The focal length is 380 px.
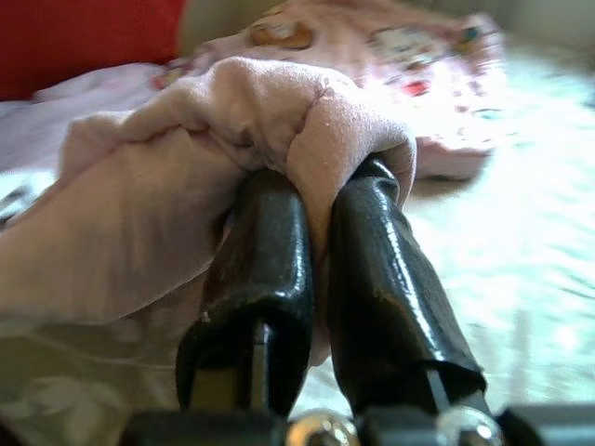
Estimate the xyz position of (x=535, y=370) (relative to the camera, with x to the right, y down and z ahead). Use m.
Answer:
(0.296, 0.185, 0.447)

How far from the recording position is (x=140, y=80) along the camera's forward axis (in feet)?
1.983

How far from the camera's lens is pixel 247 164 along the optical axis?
0.273 ft

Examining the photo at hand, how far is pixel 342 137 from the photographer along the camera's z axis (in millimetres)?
71

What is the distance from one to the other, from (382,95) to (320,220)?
32.35 inches

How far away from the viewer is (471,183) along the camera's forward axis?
0.692m

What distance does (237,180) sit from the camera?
8.6cm

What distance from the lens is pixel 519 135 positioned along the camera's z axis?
0.865m

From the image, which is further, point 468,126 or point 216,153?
point 468,126

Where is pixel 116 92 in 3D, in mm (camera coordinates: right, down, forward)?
(-265, -190, 550)

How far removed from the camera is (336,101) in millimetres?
76

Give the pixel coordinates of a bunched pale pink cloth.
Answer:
(186, 203)

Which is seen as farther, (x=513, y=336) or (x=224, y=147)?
(x=513, y=336)

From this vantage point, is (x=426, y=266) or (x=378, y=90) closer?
(x=426, y=266)

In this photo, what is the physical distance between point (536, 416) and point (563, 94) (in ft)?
4.282

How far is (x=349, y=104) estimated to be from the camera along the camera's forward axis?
76mm

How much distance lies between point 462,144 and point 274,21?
22.39 inches

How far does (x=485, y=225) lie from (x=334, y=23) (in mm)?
743
